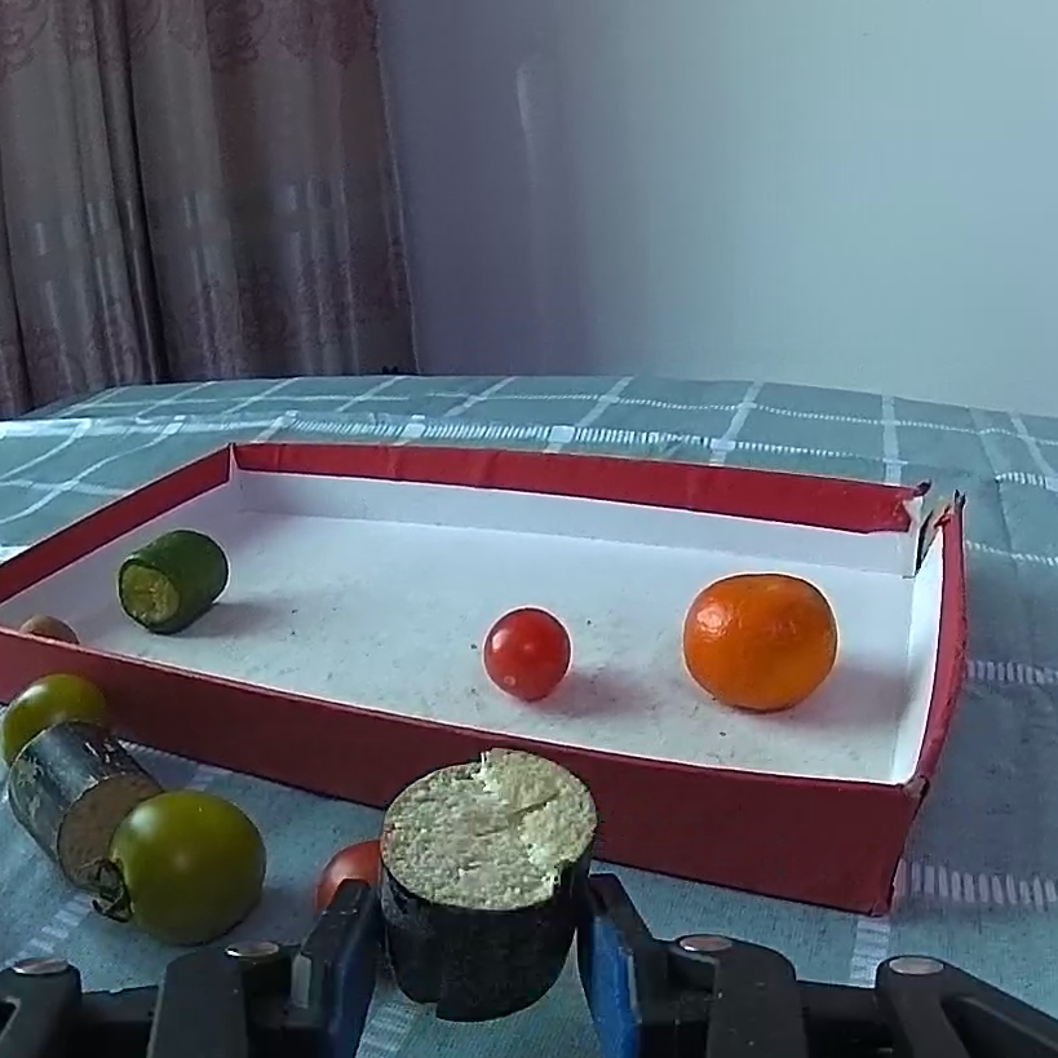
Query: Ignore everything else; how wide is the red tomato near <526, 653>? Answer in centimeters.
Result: 2.5 cm, roughly.
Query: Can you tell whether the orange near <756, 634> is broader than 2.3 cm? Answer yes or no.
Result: Yes
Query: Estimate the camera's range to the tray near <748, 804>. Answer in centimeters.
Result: The camera is 19.5 cm from the tray near <748, 804>.
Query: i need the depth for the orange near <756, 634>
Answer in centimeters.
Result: Depth: 26.0 cm.
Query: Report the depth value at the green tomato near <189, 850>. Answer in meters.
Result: Somewhere near 0.199 m.
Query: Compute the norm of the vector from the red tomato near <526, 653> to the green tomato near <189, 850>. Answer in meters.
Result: I get 0.119 m.
